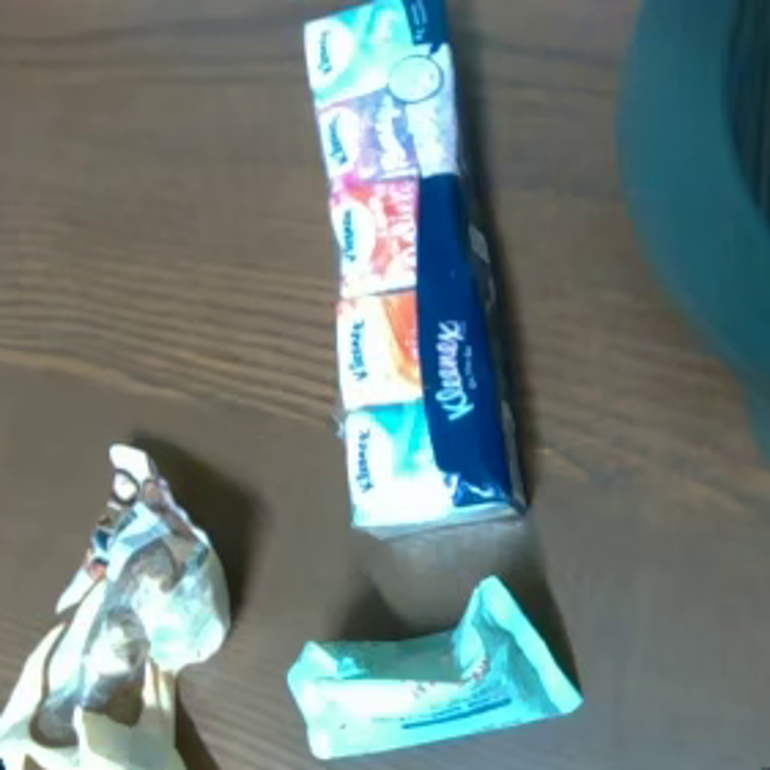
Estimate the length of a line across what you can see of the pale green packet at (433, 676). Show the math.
True size ≈ 11.4 cm
Edge pixels: (304, 720), (540, 641)
Size in pixels = √((540 - 304)² + (720 - 641)²) = 249 px
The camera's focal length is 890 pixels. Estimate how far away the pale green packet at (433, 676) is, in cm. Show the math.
Distance = focal length × true size / size in pixels = 890 × 11.4 / 249 = 40.7 cm
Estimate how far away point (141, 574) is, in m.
0.429
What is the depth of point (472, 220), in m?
0.423
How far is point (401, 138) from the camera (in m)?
0.421
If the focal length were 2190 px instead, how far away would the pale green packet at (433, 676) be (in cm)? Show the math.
Distance = focal length × true size / size in pixels = 2190 × 11.4 / 249 = 100.3 cm
